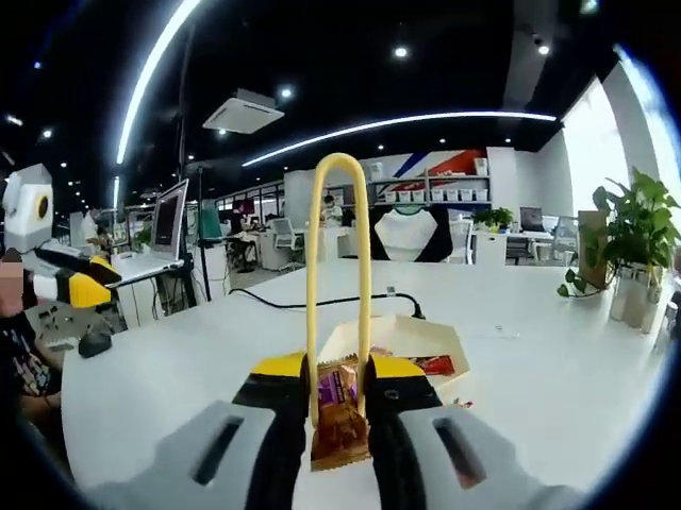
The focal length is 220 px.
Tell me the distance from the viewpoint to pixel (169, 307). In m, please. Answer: 1.90 m
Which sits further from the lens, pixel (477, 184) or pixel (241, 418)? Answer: pixel (477, 184)
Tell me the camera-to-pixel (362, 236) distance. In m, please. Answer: 0.09 m
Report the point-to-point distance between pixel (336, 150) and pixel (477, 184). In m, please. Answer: 3.31 m
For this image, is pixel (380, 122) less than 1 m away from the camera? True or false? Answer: false
